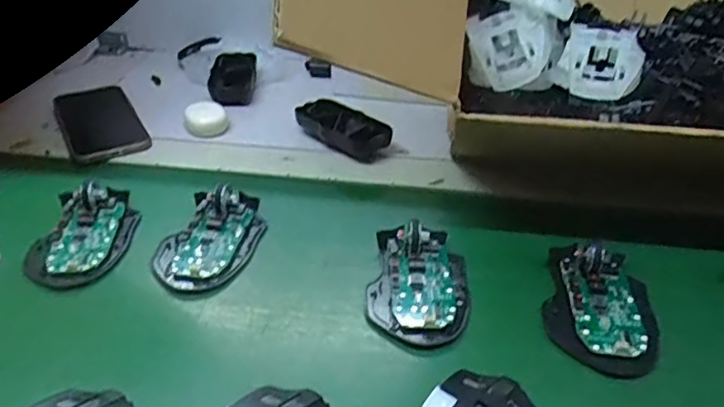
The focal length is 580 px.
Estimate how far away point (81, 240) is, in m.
0.46
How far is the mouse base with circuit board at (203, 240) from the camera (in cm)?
46.6
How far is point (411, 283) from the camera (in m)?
0.41
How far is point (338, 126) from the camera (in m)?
0.59
